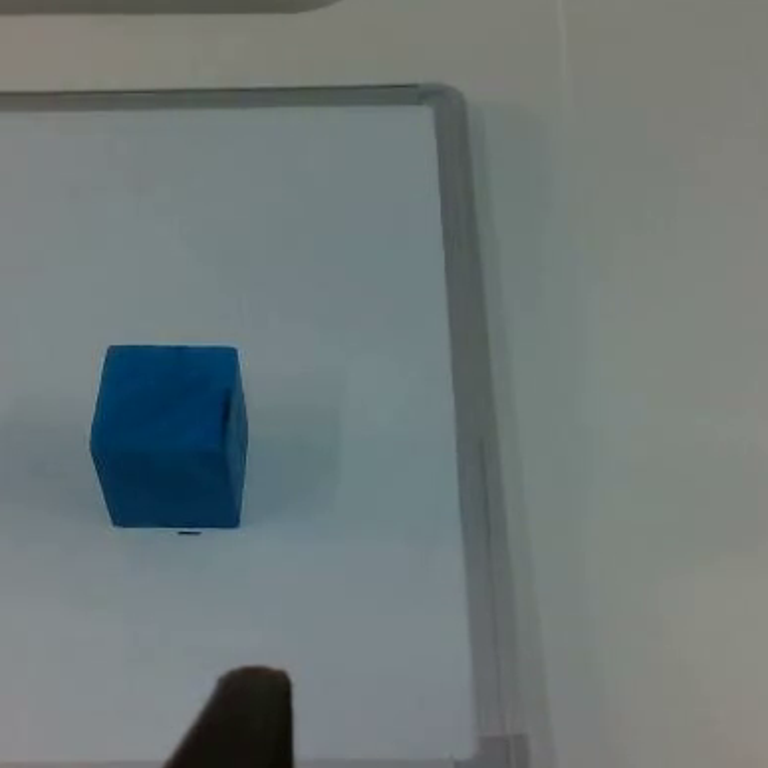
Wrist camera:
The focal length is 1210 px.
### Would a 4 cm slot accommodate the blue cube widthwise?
No

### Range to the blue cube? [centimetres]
About 41.7 cm

